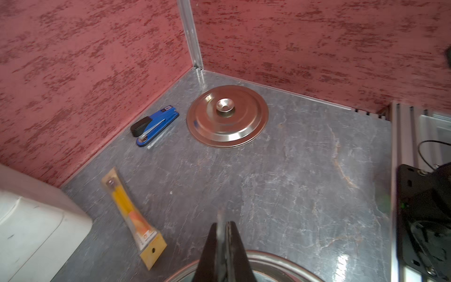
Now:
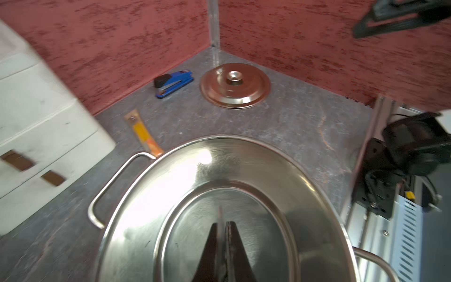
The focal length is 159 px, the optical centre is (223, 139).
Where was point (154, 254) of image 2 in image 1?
out of view
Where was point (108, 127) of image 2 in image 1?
[82, 197]
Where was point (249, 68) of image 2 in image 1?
[240, 90]
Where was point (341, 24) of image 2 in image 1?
[341, 31]
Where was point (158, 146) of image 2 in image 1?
[145, 220]
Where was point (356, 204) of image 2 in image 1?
[406, 270]
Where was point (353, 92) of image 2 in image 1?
[361, 101]
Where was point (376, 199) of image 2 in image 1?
[432, 262]
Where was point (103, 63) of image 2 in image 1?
[66, 121]
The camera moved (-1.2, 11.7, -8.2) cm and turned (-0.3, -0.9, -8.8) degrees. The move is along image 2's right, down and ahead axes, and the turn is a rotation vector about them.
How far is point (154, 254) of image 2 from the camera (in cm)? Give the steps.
In image 1: out of view, so can't triangulate
Depth ≈ 26.7 cm
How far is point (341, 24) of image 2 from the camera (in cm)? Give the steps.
In image 1: (341, 31)
Lens distortion: small, but non-square pixels can throw off triangulation
Depth ≈ 49.8 cm
